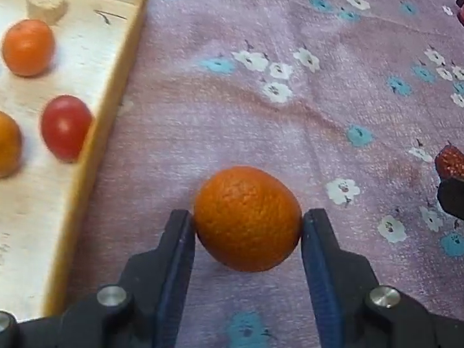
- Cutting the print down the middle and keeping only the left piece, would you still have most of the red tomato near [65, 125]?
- yes
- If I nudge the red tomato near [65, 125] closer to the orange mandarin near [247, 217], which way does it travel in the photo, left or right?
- right
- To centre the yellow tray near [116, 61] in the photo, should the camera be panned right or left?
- left
